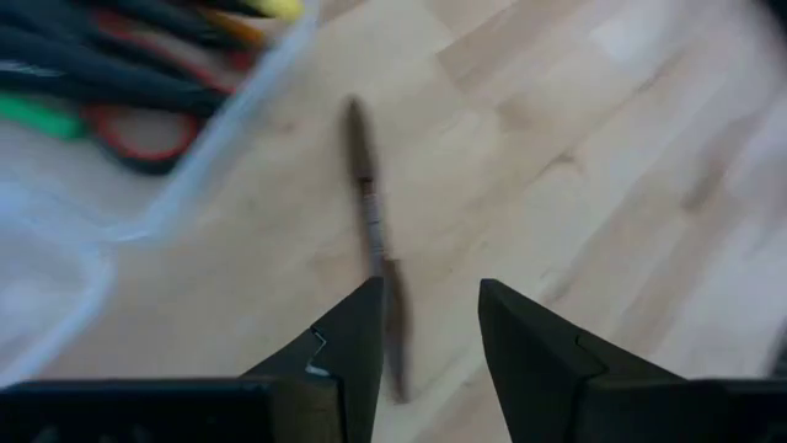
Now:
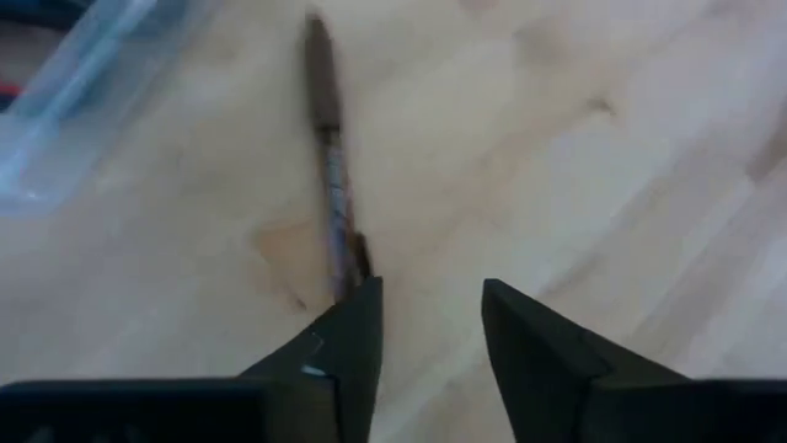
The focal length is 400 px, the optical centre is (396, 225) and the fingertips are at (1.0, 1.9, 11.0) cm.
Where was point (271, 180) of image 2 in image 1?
[323, 219]
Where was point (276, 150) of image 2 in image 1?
[326, 196]
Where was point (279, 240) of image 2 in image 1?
[331, 265]
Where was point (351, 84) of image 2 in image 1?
[381, 147]
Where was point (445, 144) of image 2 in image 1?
[452, 190]
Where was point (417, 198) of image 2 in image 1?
[434, 232]
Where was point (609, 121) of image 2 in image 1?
[573, 171]
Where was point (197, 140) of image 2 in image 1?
[268, 190]
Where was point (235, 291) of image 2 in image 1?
[298, 305]
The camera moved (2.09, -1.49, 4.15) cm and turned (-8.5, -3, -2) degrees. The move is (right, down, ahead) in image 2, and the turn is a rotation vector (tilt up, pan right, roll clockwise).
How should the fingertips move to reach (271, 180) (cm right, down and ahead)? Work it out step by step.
Same point in image 1: (323, 219)
Lens distortion: small
Corrected for the turn = (323, 219) rotated by (8.5, 3, 2) degrees = (345, 157)
Disparity in x = 345 - 271 = 74 px
Pixels from centre = 345 - 396 = -51 px
Depth = (focal length · move right - pixels from centre · move ahead) / disparity = (400 · 2.09 - (-51) · 4.15) / 74 = (836 - (-211.65)) / 74 = 1047.65 / 74 = 14.2 cm
Right of the camera = (x - centre x) · depth / focal length = (271 - 396) · 14.2 / 400 = -4.4 cm
Down from the camera = (y - centre y) · depth / focal length = (180 - 225) · 14.2 / 400 = -1.6 cm
From the fingertips = (right, down, depth) - fingertips = (-4.4, -1.6, 14.2) - (1.0, 1.9, 11.0) = (-5.4, -3.5, 3.2) cm
If I closed now, would that point be between the fingertips? no
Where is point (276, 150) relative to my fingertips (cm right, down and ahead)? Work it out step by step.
Same point in image 1: (326, 196)
Lens distortion: small
Corrected for the turn = (326, 196) rotated by (8.5, 3, 2) degrees = (348, 134)
Disparity in x = 348 - 276 = 72 px
Pixels from centre = 348 - 396 = -48 px
Depth = (focal length · move right - pixels from centre · move ahead) / disparity = (400 · 2.09 - (-48) · 4.15) / 72 = (836 - (-199.2)) / 72 = 1035.2 / 72 = 14.4 cm
Right of the camera = (x - centre x) · depth / focal length = (276 - 396) · 14.4 / 400 = -4.3 cm
Down from the camera = (y - centre y) · depth / focal length = (150 - 225) · 14.4 / 400 = -2.7 cm
From the fingertips = (right, down, depth) - fingertips = (-4.3, -2.7, 14.4) - (1.0, 1.9, 11.0) = (-5.3, -4.6, 3.4) cm
If I closed now, would that point be between the fingertips? no
